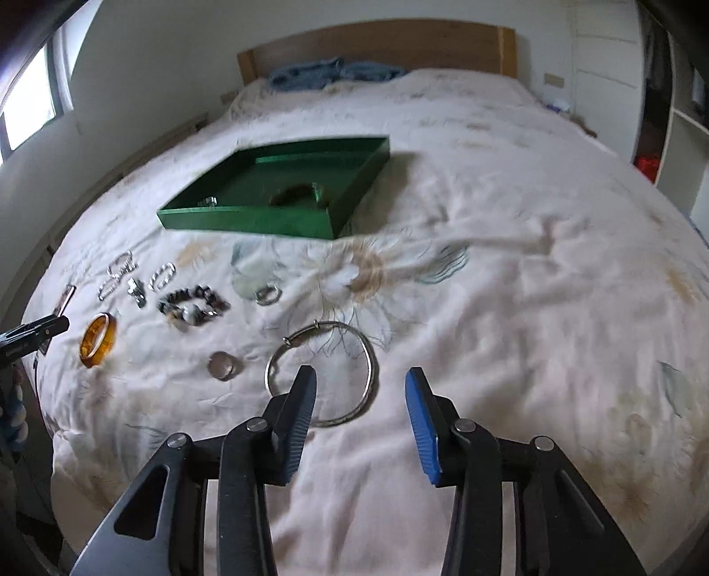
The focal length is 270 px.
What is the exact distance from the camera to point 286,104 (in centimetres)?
111.2

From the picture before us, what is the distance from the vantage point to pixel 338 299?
0.196 metres

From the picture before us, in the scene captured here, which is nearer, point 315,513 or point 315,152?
point 315,513

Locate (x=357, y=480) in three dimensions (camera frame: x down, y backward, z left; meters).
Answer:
(0.093, -0.121, 0.002)

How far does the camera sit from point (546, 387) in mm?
134

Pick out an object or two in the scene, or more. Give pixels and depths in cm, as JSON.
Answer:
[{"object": "bed", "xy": [531, 287], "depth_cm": 17.7}]

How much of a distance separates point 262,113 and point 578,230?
1.425 metres

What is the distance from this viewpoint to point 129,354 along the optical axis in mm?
186

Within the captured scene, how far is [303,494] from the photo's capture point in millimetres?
119

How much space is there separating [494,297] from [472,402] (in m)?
0.078

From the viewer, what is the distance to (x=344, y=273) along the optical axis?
0.211 m

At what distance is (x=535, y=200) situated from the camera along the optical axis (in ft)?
0.825

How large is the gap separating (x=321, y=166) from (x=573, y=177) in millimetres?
396

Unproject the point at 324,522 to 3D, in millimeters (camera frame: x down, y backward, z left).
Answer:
(115, -108, 19)

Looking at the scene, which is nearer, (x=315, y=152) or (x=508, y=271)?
(x=508, y=271)

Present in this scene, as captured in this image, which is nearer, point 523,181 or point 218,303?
point 218,303

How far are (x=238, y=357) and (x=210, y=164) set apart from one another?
578mm

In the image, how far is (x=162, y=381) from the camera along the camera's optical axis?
164mm
